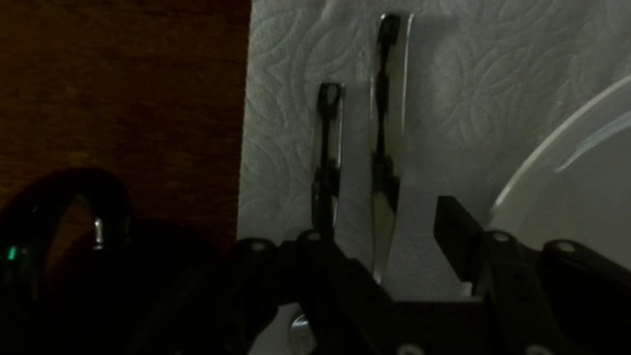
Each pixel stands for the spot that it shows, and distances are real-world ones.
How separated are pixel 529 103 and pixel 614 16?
48 mm

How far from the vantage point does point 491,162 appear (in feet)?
0.575

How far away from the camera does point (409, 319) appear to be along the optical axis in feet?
0.259

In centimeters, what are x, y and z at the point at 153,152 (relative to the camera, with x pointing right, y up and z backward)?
(-6.8, 1.1, -15.0)

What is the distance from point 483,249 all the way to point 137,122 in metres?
0.136

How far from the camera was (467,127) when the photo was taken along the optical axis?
16.6 cm

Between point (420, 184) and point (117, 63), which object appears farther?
point (420, 184)

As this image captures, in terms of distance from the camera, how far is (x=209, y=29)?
135mm

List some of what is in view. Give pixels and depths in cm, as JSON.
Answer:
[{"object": "handle", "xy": [105, 207], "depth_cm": 13.4}]

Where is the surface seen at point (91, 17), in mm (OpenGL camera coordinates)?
(-79, 57, -128)

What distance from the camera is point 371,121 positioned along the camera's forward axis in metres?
0.157

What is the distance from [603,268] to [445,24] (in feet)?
0.338

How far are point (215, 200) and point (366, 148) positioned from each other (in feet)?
0.236

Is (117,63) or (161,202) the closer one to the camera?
(117,63)

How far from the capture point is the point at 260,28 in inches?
5.40

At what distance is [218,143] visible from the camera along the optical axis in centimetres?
15.3

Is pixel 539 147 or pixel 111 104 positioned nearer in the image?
pixel 111 104

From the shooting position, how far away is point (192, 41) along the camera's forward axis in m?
0.136
